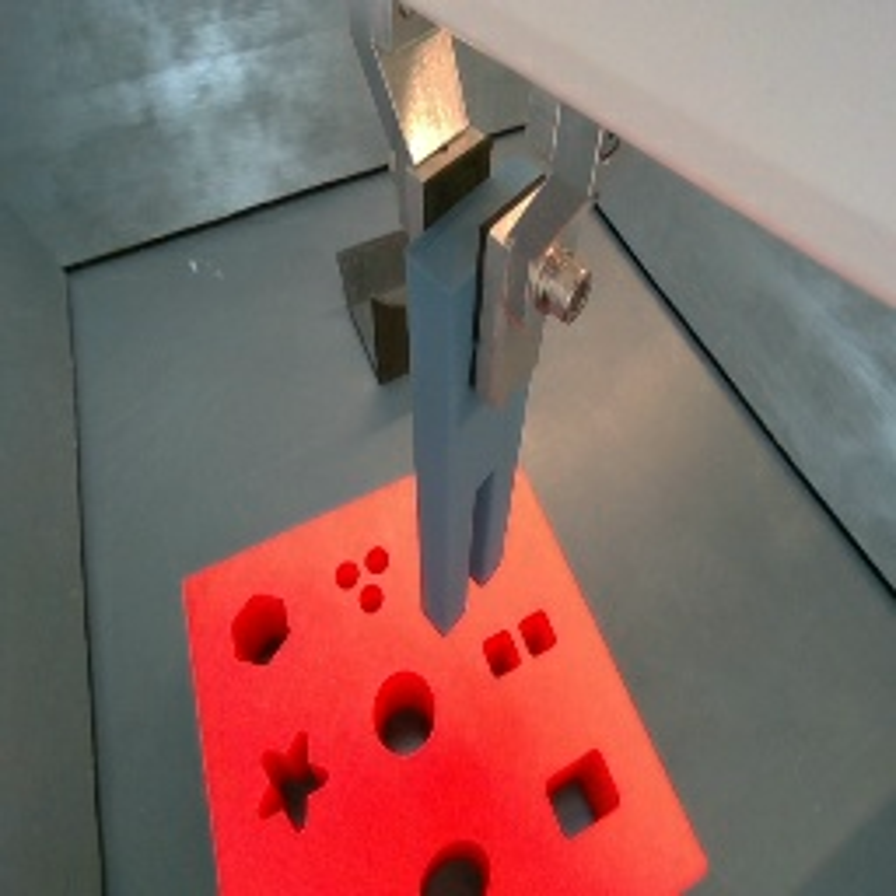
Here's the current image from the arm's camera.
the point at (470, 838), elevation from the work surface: 5.0 centimeters
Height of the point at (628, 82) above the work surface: 32.5 centimeters
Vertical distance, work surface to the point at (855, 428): 3.8 centimeters
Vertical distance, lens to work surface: 35.9 centimeters
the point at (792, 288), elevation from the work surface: 5.9 centimeters
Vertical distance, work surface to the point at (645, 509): 0.0 centimeters
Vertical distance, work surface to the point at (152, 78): 10.4 centimeters
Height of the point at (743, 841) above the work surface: 0.0 centimeters
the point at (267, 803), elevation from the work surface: 4.4 centimeters
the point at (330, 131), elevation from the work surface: 3.5 centimeters
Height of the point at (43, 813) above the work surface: 3.0 centimeters
